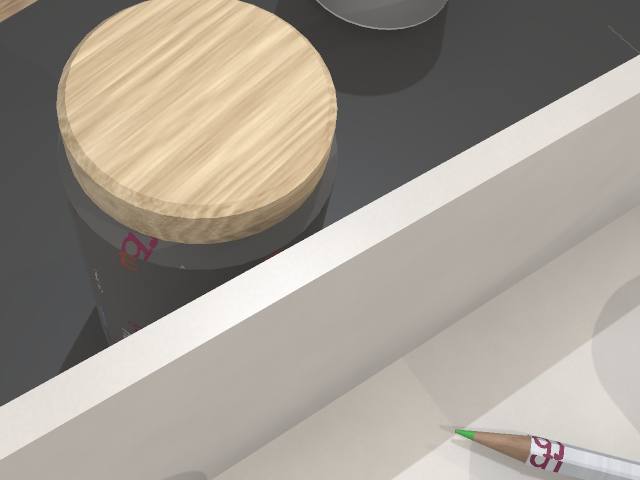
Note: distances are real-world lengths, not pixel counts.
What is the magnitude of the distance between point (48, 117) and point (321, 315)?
0.17m

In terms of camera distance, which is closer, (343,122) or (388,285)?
(388,285)

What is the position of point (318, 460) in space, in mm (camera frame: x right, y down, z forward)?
(0, 68, 261)

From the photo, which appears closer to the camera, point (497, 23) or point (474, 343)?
point (474, 343)

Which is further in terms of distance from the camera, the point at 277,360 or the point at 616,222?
the point at 616,222

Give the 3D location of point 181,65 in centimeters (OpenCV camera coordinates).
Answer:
(-3.0, -3.8, 18.3)

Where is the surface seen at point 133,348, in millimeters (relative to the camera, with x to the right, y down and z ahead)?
(-33, 19, 149)

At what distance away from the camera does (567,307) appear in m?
0.30

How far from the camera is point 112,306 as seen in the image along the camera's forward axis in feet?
0.72

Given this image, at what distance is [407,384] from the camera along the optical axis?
0.28 metres

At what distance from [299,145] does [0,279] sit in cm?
14.8

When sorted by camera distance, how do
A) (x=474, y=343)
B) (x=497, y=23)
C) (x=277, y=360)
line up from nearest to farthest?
(x=277, y=360) < (x=474, y=343) < (x=497, y=23)

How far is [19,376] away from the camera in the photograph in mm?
265

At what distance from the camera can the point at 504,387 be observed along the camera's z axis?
27.9 centimetres

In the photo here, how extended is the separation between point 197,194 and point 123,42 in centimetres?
4.2

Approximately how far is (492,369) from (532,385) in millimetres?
14

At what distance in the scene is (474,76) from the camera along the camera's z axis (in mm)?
345

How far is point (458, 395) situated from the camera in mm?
276

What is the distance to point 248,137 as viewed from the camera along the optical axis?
6.95 inches

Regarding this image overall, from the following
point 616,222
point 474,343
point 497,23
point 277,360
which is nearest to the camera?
point 277,360

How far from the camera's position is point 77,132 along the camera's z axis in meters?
0.17

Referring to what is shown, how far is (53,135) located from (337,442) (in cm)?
15.1

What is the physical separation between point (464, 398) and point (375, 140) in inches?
4.16
